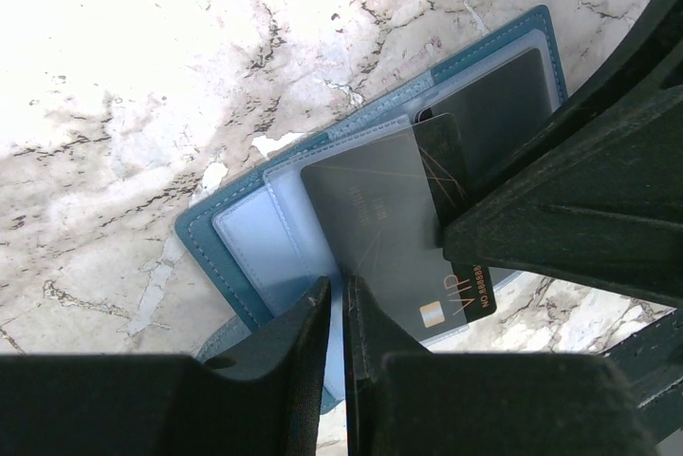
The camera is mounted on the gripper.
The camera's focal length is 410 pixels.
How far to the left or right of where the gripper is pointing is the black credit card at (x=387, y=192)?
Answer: 1.8 centimeters to the right
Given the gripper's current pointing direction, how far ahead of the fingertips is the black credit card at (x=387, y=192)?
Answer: 2.2 centimeters
